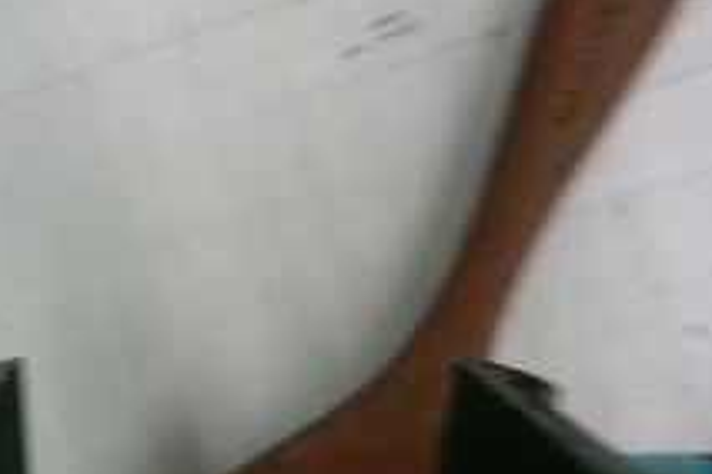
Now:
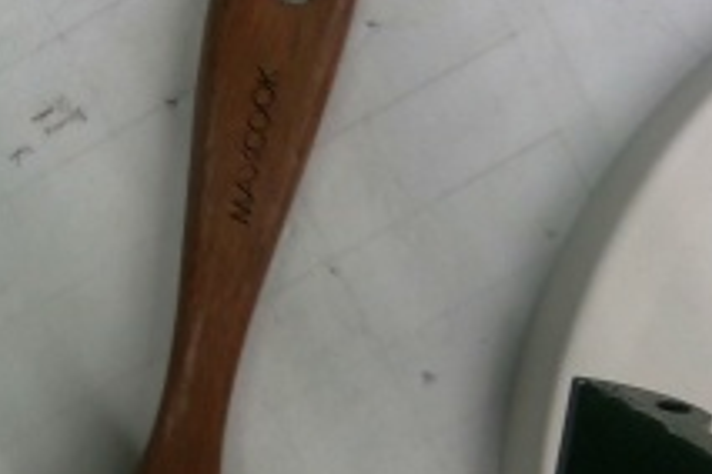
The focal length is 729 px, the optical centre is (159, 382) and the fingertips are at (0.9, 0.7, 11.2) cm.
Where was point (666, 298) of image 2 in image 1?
out of view
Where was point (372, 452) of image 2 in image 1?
[626, 390]
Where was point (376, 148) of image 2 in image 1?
[690, 105]
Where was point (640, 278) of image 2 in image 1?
out of view
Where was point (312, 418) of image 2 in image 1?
[569, 345]
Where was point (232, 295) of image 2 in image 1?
[535, 190]
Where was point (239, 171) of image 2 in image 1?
[569, 81]
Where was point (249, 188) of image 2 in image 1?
[574, 97]
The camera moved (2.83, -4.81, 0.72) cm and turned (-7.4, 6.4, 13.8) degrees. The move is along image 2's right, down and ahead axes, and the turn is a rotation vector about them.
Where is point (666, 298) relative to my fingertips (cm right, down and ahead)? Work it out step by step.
In image 1: out of view, so can't triangulate
Estimated depth ≈ 12.3 cm
Right of the camera = (x - centre x) × depth / focal length = (666 - 159) × 12.3 / 729 = 8.6 cm
Down from the camera = (y - centre y) × depth / focal length = (298 - 382) × 12.3 / 729 = -1.4 cm
Offset = (right, down, depth) - fingertips = (8.6, -1.4, 12.3) - (0.9, 0.7, 11.2) = (7.7, -2.1, 1.1) cm
Would closing now pinch that exact spot? no
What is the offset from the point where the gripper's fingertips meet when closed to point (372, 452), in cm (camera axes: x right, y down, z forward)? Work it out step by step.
In image 1: (626, 390)
Lens distortion: small
Corrected for the turn = (626, 390) rotated by (7.4, -6.4, -13.8) degrees = (504, 201)
Parallax in y = 201 - 452 = -251 px
Pixels from centre = 201 - 382 = -181 px
Depth = (focal length × move down - pixels from centre × move ahead) / parallax = (729 × (-4.81) - (-181) × 0.72) / (-251) = (-3506.49 - (-130.32)) / (-251) = -3376.17 / (-251) = 13.5 cm
Right of the camera = (x - centre x) × depth / focal length = (372 - 159) × 13.5 / 729 = 3.9 cm
Down from the camera = (y - centre y) × depth / focal length = (452 - 382) × 13.5 / 729 = 1.3 cm
Offset = (right, down, depth) - fingertips = (3.9, 1.3, 13.5) - (0.9, 0.7, 11.2) = (3.0, 0.6, 2.3) cm
Would closing now pinch that exact spot? no
